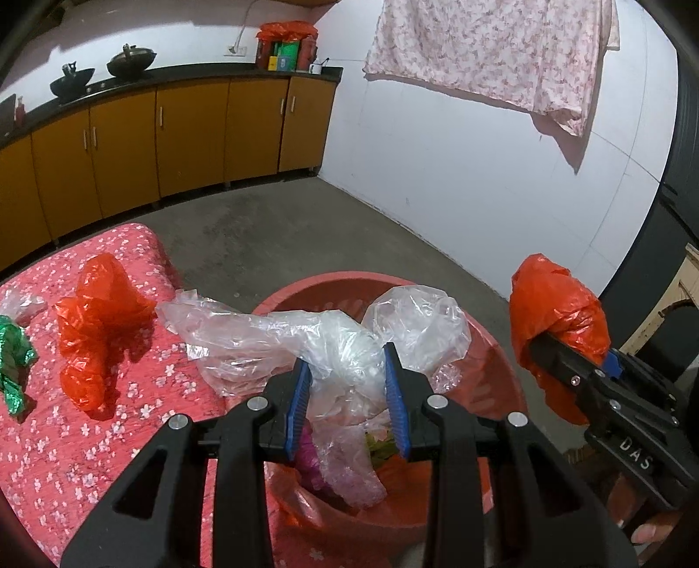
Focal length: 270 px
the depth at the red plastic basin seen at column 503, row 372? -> 0.244 meters.
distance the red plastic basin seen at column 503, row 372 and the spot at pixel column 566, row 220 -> 1.008 meters.
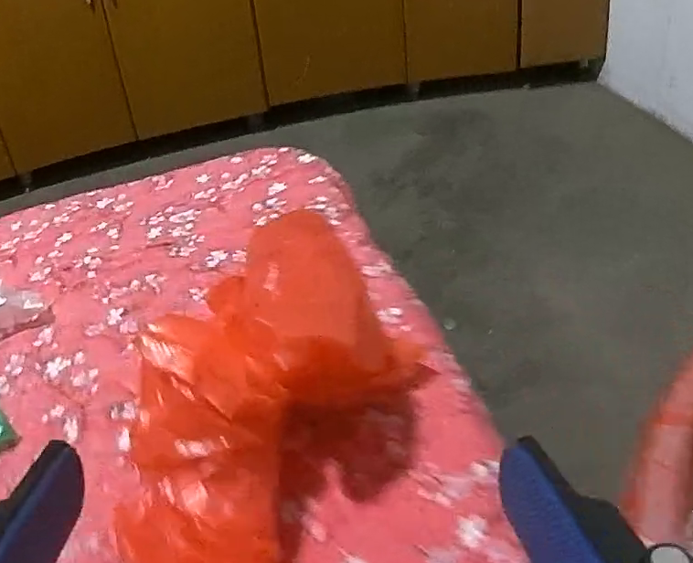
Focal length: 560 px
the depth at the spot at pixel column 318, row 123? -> 1.548 meters.
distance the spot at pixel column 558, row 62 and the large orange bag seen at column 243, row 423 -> 1.806 meters.
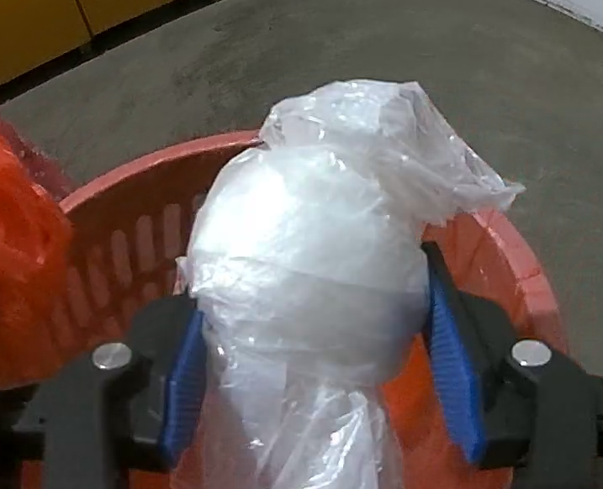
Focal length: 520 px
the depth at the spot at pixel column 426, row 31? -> 1.229 meters.
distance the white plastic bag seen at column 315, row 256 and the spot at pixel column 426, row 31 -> 1.307 meters.
